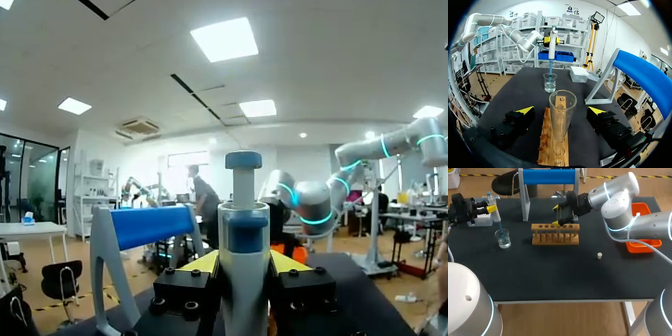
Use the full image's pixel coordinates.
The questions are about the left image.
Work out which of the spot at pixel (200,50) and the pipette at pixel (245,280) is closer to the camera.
the pipette at pixel (245,280)
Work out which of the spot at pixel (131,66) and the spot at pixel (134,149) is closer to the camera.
the spot at pixel (131,66)
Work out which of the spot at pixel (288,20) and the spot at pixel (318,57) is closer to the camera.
the spot at pixel (288,20)
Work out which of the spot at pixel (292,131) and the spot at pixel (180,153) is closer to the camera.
the spot at pixel (292,131)
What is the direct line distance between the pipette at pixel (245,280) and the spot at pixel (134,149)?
6.13 m
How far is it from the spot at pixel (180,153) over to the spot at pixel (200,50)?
4.63 m
